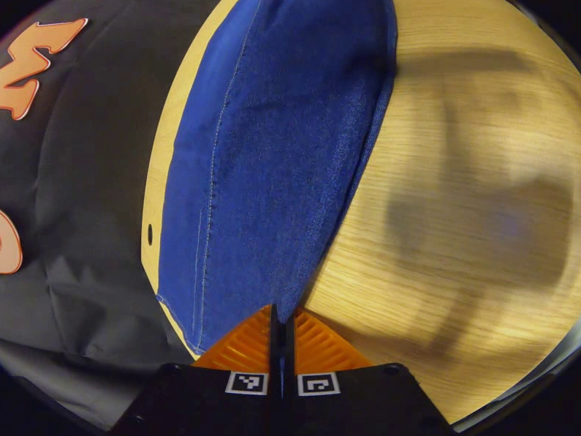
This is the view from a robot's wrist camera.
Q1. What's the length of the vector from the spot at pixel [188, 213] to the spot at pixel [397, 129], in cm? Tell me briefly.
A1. Just about 22.9 cm.

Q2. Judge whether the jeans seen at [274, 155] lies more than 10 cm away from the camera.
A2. Yes

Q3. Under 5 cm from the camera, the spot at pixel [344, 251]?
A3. No

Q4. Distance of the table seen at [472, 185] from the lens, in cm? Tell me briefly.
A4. 7.3 cm or so.

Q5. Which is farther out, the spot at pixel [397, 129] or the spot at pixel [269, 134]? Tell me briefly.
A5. The spot at pixel [269, 134], I'd say.

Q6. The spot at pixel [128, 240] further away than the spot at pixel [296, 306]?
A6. Yes

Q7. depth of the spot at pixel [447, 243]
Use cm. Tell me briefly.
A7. About 8.2 cm from the camera.

